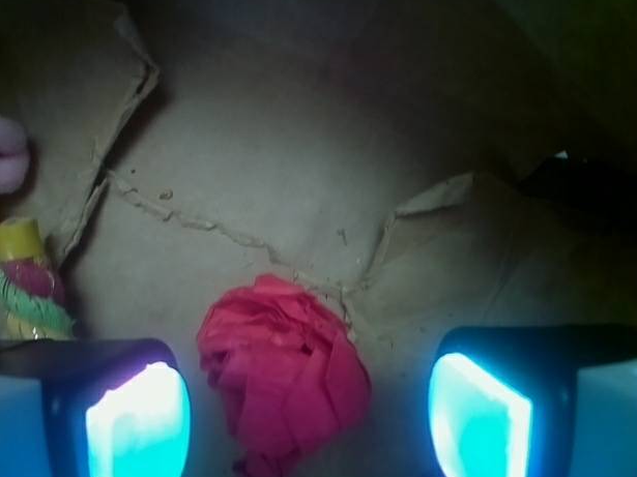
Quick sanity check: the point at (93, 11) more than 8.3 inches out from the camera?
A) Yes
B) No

B

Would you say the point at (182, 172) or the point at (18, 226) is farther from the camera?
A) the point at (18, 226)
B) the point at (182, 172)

B

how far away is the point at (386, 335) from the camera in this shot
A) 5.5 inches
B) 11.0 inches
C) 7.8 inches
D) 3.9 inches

A

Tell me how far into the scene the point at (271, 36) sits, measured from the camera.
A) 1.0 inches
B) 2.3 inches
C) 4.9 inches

C

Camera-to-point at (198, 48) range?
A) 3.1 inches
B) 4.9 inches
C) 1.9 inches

B

